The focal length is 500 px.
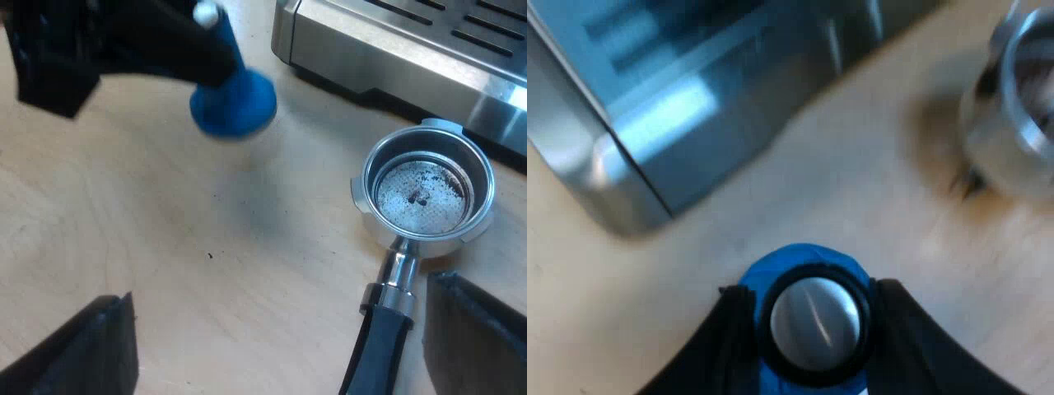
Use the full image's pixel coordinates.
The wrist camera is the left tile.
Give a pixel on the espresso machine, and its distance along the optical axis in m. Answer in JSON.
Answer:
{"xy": [395, 41], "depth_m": 0.296}

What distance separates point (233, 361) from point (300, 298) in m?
0.049

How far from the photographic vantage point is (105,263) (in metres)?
0.300

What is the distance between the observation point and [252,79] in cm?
27.9

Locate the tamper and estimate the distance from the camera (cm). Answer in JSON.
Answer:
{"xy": [234, 103], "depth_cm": 27.4}

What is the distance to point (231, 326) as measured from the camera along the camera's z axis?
27.4cm

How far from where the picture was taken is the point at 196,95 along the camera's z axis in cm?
28.2

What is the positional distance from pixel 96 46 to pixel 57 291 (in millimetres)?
155

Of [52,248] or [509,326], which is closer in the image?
[509,326]

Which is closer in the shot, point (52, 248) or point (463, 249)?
point (463, 249)

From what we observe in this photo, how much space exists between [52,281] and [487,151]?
0.275 m

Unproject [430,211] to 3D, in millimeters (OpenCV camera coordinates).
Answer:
(79, 3, 249)

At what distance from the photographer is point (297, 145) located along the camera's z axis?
0.332 meters

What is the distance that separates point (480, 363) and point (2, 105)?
0.386 m

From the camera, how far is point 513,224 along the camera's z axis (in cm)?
29.0

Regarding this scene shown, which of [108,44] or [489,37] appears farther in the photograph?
[489,37]

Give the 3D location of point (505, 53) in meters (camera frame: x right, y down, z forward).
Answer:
(0.131, -0.086, 0.285)

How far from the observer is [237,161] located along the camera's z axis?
33.0 cm

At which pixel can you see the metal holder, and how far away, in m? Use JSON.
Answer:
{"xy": [425, 189], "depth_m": 0.254}

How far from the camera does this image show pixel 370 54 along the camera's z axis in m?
0.303
